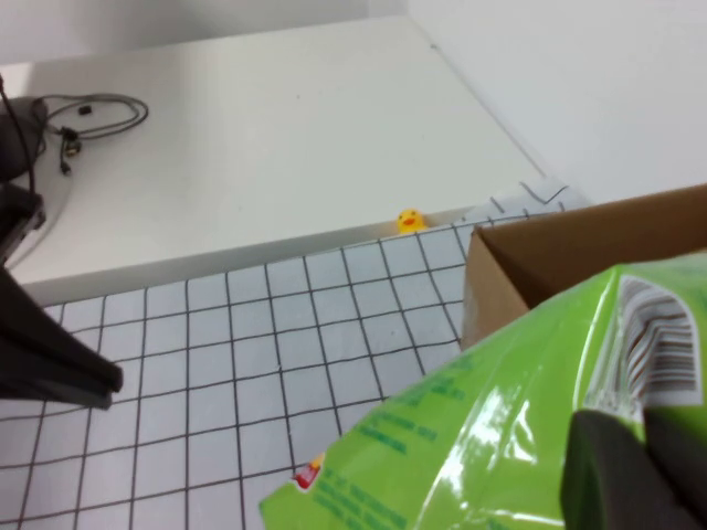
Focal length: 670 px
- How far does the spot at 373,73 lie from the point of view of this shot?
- 98 cm
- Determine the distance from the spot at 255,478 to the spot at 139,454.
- 9 cm
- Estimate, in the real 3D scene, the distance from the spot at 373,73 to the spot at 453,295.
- 48 cm
